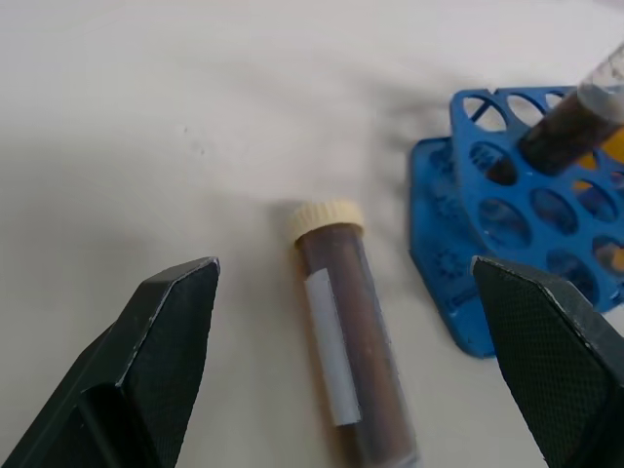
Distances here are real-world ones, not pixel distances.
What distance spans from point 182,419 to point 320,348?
8.2cm

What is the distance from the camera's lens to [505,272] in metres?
0.085

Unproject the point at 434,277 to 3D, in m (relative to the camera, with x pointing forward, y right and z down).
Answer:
(0.198, 0.063, 0.022)

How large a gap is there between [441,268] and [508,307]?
0.393 ft

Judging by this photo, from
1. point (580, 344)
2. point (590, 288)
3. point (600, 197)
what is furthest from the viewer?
point (600, 197)

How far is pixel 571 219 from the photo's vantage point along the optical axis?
196 mm

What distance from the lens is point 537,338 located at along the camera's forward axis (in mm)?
72

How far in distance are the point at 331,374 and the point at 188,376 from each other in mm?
77

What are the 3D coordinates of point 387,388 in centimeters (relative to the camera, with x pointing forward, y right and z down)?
(14.3, 2.8, 5.7)

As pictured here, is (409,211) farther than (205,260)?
Yes

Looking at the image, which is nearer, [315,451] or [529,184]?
[315,451]

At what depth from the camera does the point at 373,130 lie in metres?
0.246

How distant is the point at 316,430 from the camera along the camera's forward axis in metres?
0.146

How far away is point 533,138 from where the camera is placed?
0.196 meters

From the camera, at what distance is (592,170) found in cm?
21.9

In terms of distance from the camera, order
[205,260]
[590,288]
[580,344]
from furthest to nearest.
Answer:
[590,288] → [205,260] → [580,344]

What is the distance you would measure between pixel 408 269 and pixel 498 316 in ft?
0.371

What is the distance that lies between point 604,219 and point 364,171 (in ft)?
0.436

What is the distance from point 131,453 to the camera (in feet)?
0.203

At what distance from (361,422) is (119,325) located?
0.329 ft

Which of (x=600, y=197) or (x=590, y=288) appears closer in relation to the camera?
(x=590, y=288)

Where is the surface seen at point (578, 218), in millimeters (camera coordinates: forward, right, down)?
(194, 135, -8)

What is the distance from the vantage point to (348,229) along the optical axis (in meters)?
0.167
